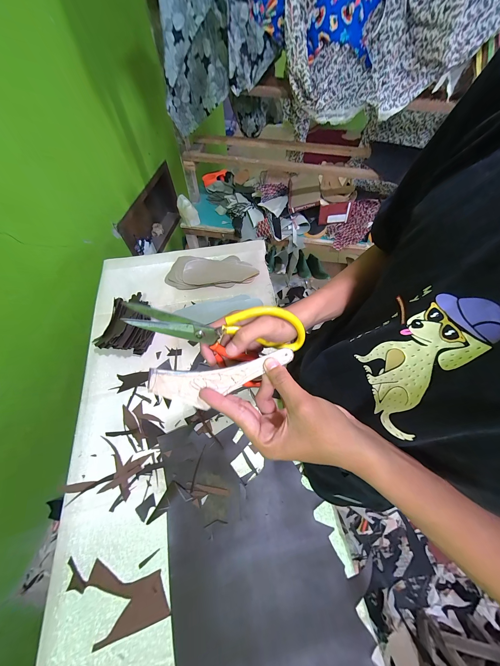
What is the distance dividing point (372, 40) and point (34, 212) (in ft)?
5.397

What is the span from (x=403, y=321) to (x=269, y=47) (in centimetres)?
93.2

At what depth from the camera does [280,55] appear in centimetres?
75.0

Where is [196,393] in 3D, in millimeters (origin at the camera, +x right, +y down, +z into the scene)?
(-57, 65, 241)

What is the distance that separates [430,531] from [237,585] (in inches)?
17.19

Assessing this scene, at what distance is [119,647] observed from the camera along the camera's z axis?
40.4 centimetres

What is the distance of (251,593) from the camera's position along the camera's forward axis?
0.437 m

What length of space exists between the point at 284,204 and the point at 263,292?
1.801ft

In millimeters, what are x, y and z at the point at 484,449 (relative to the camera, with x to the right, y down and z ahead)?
(164, 81, 158)

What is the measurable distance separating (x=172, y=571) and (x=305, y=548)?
0.896 ft

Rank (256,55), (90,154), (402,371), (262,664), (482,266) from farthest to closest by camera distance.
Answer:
(90,154), (256,55), (262,664), (402,371), (482,266)

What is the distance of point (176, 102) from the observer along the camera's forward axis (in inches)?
31.84

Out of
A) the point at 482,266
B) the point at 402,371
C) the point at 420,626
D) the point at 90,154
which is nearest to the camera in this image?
the point at 482,266

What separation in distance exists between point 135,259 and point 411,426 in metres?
0.918

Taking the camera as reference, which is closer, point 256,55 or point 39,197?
point 256,55

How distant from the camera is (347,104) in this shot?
2.399ft

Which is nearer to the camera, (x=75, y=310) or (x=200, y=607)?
(x=200, y=607)

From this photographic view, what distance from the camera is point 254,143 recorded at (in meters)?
0.977

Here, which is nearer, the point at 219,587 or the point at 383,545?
the point at 219,587

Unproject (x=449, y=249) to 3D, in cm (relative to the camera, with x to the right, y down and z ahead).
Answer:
(15.7, -6.6, 17.8)

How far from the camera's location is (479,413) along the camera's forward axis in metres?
0.158

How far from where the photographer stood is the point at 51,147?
1.022 meters

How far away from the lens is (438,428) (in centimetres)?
18.5
